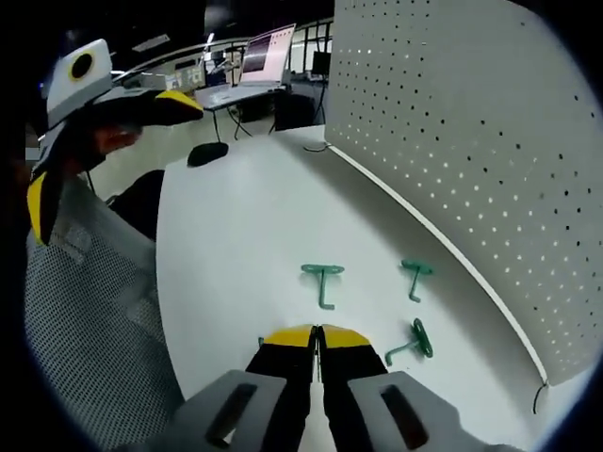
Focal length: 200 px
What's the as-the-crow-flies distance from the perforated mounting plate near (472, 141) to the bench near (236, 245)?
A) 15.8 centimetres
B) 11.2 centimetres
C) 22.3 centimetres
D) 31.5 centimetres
D
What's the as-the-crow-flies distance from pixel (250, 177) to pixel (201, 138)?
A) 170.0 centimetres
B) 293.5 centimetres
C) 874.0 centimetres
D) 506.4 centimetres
B
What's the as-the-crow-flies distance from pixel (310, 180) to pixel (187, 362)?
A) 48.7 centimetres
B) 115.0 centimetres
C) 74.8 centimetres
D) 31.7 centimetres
D
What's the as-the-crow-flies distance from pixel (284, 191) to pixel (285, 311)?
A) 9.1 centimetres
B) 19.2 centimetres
B
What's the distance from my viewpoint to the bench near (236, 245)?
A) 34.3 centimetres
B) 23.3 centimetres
B
